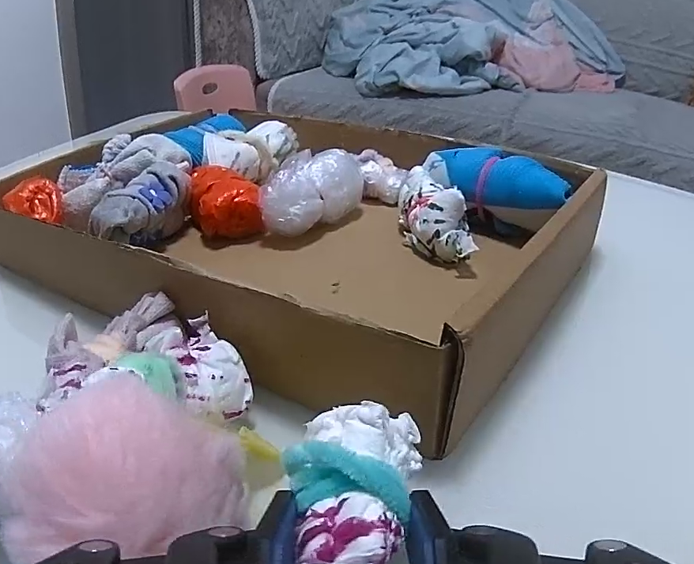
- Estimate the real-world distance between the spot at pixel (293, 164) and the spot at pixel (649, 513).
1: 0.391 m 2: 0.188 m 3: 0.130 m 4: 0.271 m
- 4
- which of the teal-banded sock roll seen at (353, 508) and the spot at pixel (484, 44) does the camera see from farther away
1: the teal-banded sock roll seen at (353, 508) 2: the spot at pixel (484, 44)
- 2
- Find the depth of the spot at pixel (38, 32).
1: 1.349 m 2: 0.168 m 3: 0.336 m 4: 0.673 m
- 1
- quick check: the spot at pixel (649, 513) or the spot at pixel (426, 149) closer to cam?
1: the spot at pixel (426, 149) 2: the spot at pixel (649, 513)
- 2
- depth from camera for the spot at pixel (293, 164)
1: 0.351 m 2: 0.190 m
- 1
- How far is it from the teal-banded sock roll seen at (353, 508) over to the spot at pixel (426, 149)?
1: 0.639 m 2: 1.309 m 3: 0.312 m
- 3
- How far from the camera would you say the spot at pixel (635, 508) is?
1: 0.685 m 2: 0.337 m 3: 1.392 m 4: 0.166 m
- 4
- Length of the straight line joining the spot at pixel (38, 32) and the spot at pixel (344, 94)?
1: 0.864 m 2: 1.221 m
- 1
